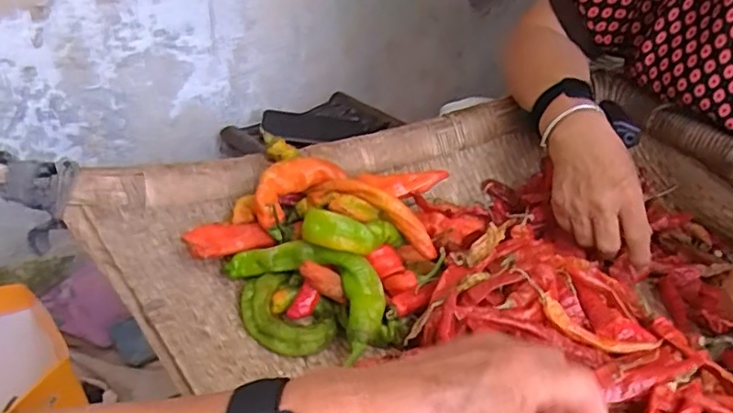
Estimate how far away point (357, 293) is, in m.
0.46
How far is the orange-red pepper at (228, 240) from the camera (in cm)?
49.6
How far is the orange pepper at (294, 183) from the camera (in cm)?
51.3
